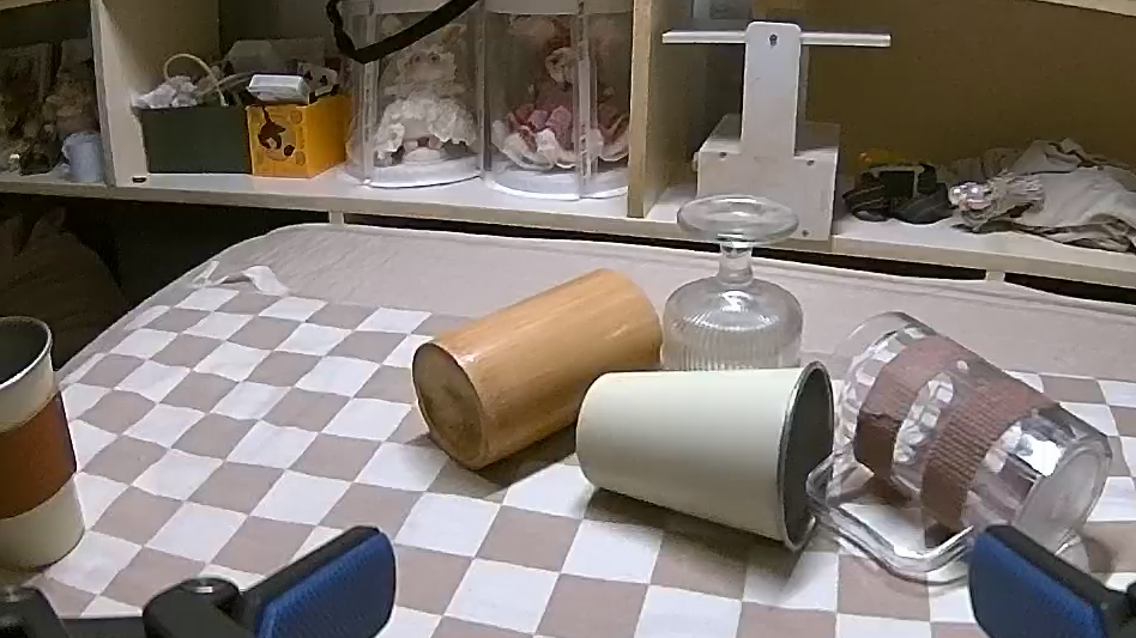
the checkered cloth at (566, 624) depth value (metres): 0.352
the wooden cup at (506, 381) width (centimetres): 6.7
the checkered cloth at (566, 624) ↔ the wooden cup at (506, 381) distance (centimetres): 12.5
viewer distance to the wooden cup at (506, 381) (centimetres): 42.3
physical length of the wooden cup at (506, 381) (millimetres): 137
